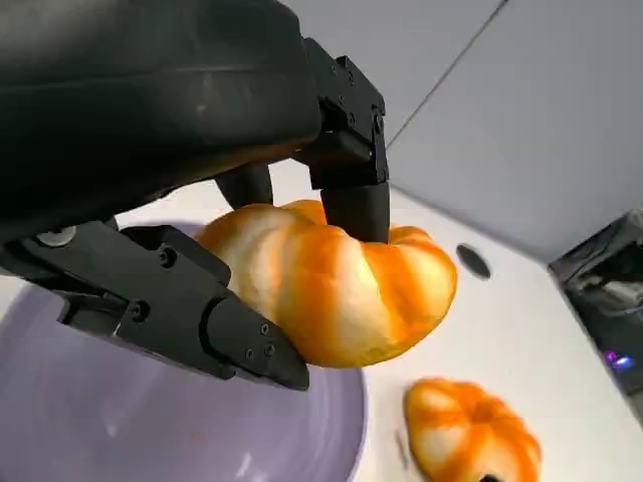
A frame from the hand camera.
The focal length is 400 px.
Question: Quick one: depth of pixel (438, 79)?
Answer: About 37.5 cm from the camera.

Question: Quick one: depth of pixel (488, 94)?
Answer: About 38.2 cm from the camera.

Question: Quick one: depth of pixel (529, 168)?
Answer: About 43.6 cm from the camera.

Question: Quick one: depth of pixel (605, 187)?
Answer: About 43.9 cm from the camera.

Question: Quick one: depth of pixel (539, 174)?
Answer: About 44.0 cm from the camera.

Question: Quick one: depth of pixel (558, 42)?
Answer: About 33.8 cm from the camera.

